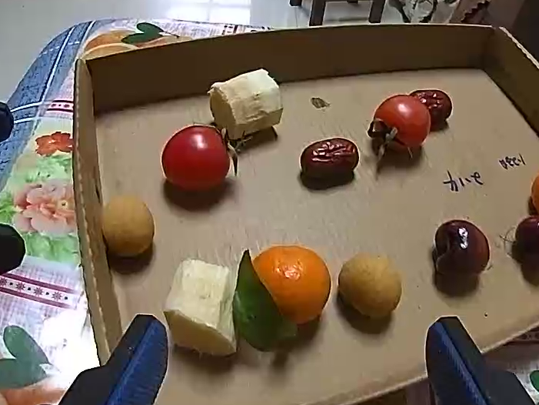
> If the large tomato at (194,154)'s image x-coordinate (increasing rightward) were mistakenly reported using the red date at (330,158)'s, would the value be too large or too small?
too large
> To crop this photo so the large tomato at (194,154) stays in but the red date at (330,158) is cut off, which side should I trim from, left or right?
right
